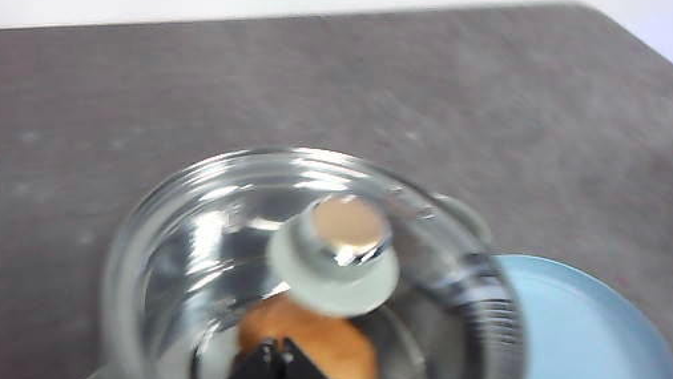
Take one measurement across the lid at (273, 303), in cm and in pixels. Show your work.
Actual span ≈ 24.0 cm
Opposite edges: (104, 292), (517, 319)
Apparent span = √((517 − 104)² + (319 − 292)²) = 414 px
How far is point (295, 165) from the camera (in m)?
0.422
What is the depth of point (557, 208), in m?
0.666
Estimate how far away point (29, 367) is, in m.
0.430
